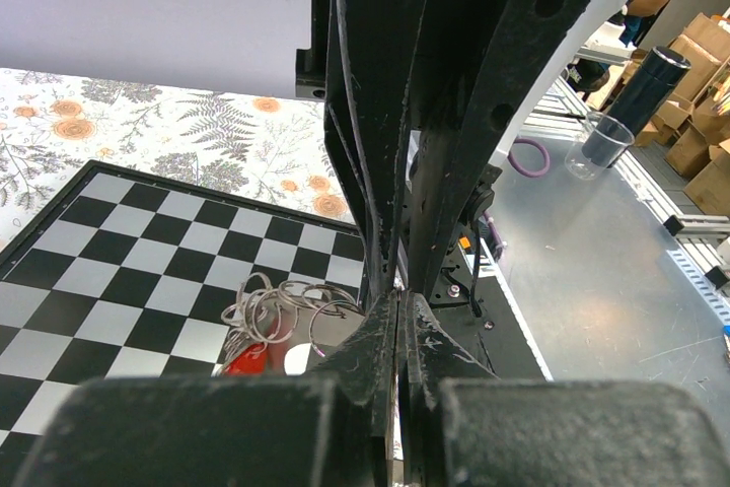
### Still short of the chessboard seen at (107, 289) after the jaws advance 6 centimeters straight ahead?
yes

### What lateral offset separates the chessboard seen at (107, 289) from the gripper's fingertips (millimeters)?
I'd say 254 millimeters to the left.

